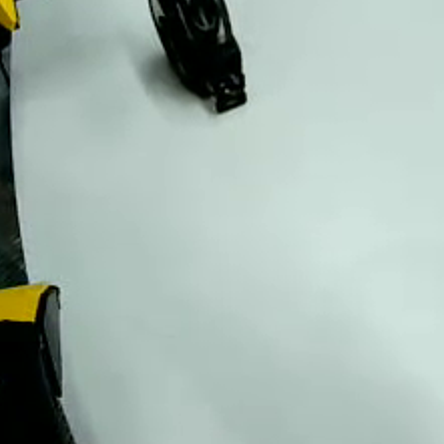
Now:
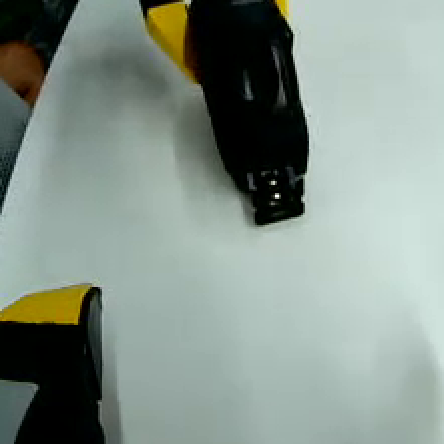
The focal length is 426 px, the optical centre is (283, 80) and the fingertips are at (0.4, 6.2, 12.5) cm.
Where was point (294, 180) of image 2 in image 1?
[241, 82]
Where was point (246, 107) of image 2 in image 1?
[201, 37]
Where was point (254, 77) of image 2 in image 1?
[208, 15]
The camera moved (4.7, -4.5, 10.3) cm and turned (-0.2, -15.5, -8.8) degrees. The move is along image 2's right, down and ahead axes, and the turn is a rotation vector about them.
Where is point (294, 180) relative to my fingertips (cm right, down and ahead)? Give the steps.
Match in image 1: (241, 82)
Lens distortion: small
Without the rotation = (241, 82) rotated by (0.2, 15.5, 8.8) degrees = (357, 83)
Disparity in y = 83 - 180 = -97 px
Pixels from centre = 83 - 80 = 3 px
Depth = (focal length × move down - pixels from centre × move ahead) / disparity = (426 × (-4.5) - 3 × 10.3) / (-97) = (-1917 - 30.9) / (-97) = -1947.9 / (-97) = 20.1 cm
Right of the camera = (x - centre x) × depth / focal length = (294 - 283) × 20.1 / 426 = 0.5 cm
Down from the camera = (y - centre y) × depth / focal length = (180 - 80) × 20.1 / 426 = 4.7 cm
From the fingertips = (right, down, depth) - fingertips = (0.5, 4.7, 20.1) - (0.4, 6.2, 12.5) = (0.1, -1.5, 7.6) cm
Is that point where the fingertips would close? no
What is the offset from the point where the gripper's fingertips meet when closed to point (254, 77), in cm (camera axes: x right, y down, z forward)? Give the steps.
Match in image 1: (208, 15)
Lens distortion: small
Without the rotation = (208, 15) rotated by (0.2, 15.5, 8.8) degrees = (335, 12)
Disparity in x = 335 - 254 = 81 px
Pixels from centre = 335 - 283 = 52 px
Depth = (focal length × move right - pixels from centre × move ahead) / disparity = (426 × 4.7 - 52 × 10.3) / 81 = (2002.2 - 535.6) / 81 = 1466.6 / 81 = 18.1 cm
Right of the camera = (x - centre x) × depth / focal length = (254 - 283) × 18.1 / 426 = -1.2 cm
Down from the camera = (y - centre y) × depth / focal length = (77 - 80) × 18.1 / 426 = -0.1 cm
From the fingertips = (right, down, depth) - fingertips = (-1.2, -0.1, 18.1) - (0.4, 6.2, 12.5) = (-1.6, -6.3, 5.6) cm
Is that point where the fingertips would close? no
